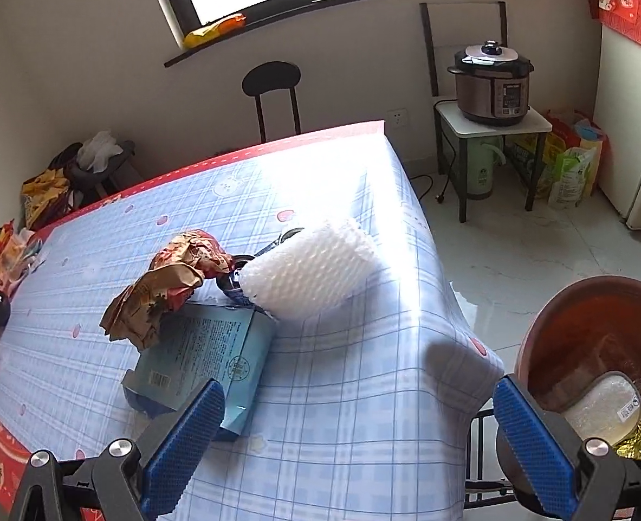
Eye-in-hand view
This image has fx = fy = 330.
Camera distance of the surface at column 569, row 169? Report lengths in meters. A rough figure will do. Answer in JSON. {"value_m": 1.05}
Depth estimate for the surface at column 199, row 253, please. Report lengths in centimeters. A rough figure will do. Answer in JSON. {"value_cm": 33}
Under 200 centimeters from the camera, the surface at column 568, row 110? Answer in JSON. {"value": true}
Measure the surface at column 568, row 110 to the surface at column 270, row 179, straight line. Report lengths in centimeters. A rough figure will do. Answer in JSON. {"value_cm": 159}
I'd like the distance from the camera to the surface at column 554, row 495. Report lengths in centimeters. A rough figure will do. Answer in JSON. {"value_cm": 5}
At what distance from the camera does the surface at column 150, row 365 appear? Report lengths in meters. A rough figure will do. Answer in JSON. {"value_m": 0.32}
